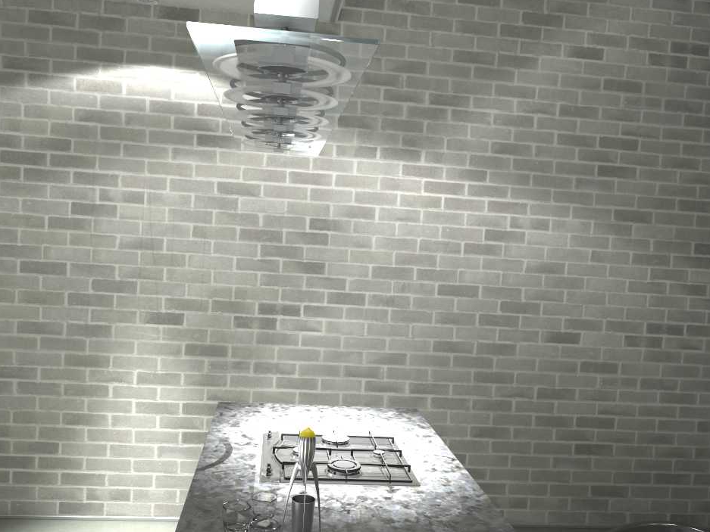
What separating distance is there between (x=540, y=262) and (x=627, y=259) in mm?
560

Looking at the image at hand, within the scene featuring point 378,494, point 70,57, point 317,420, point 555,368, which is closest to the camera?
point 378,494

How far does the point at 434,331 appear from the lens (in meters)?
4.10

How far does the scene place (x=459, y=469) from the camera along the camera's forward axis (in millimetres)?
2283

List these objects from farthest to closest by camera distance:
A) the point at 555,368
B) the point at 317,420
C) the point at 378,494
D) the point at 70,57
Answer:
1. the point at 555,368
2. the point at 70,57
3. the point at 317,420
4. the point at 378,494

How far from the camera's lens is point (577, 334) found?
421cm

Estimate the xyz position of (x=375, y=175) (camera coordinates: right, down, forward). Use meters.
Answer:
(0.12, -0.54, 4.01)

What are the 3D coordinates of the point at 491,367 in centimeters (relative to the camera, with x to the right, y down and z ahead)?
(84, 63, 415)

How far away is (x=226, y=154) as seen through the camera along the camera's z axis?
12.8 feet

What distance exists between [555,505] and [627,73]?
273cm

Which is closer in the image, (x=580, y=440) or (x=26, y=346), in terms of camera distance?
(x=26, y=346)

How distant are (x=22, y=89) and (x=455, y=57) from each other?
2492mm

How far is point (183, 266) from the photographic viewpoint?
154 inches

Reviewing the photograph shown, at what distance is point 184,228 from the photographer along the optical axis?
3.89m

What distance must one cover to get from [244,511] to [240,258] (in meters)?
2.40

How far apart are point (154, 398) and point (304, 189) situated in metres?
1.51

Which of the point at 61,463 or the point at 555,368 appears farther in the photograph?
the point at 555,368

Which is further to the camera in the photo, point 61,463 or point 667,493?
point 667,493

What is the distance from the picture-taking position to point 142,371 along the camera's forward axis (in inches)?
154

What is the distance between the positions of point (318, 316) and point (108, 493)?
1613 mm

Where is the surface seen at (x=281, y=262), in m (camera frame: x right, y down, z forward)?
(-0.44, -0.02, 3.97)

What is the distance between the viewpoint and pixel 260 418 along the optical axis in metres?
2.74

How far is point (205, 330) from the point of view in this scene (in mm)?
3936
